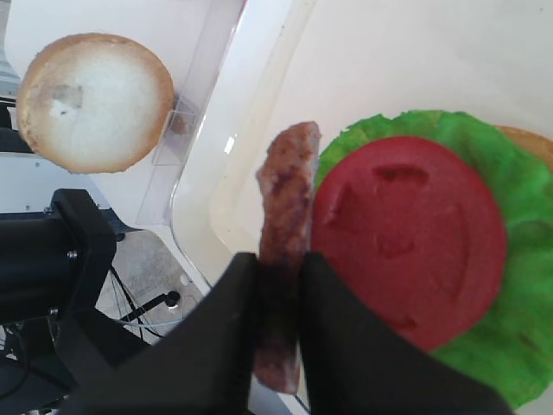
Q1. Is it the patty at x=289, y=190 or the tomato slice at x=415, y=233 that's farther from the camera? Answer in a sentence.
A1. Of the patty at x=289, y=190 and the tomato slice at x=415, y=233, the one with the larger depth is the tomato slice.

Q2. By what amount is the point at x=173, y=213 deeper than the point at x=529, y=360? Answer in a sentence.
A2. The additional distance from the camera to the point at x=173, y=213, beyond the point at x=529, y=360, is 15.4 centimeters.

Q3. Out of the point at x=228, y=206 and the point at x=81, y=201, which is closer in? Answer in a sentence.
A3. Between the point at x=228, y=206 and the point at x=81, y=201, the one more in the foreground is the point at x=228, y=206.

